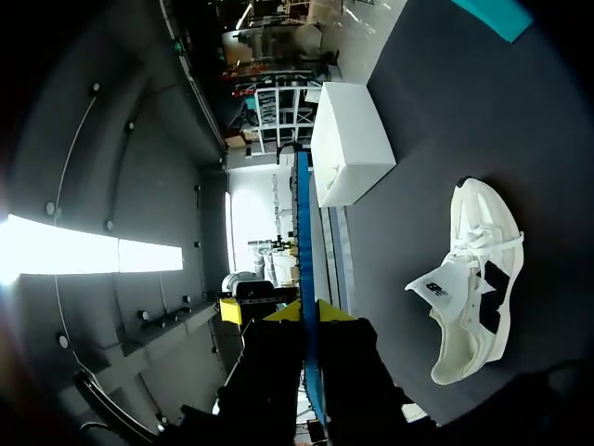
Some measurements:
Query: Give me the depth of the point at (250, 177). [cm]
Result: 497.0 cm
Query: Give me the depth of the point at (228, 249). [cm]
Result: 470.1 cm
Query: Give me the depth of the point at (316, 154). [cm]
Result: 78.7 cm
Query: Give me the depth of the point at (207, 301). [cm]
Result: 417.7 cm
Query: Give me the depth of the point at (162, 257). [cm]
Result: 172.1 cm
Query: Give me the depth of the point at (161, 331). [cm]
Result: 193.7 cm
